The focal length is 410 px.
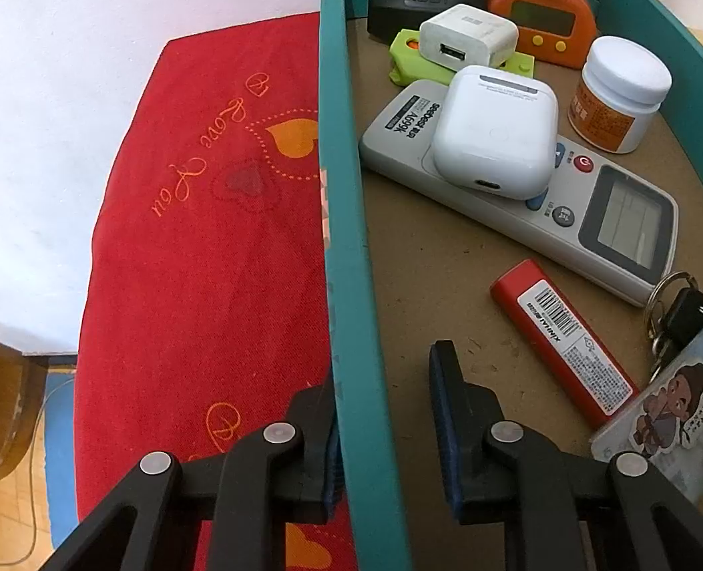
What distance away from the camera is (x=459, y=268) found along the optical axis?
143 mm

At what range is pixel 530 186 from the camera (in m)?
0.122

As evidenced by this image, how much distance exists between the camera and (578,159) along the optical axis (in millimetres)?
137

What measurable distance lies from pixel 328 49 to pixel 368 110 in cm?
5.3

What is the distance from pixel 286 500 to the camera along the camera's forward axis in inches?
2.67

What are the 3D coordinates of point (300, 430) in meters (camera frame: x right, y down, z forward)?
(-0.011, 0.030, 0.081)

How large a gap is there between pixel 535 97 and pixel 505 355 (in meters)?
0.093

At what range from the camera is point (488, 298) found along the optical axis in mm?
137

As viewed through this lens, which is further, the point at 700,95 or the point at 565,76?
the point at 565,76

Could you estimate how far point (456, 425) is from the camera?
80 millimetres

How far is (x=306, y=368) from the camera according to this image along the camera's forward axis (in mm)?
151

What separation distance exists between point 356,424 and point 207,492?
33mm

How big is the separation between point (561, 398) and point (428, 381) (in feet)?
0.148

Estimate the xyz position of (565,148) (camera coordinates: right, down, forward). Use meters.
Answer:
(0.084, -0.053, 0.139)

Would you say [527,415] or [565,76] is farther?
[565,76]

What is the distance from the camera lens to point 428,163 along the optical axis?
142 mm

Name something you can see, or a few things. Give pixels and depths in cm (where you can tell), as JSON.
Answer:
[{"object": "teal box", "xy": [342, 202], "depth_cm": 10.2}, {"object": "red cloth", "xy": [185, 268]}]
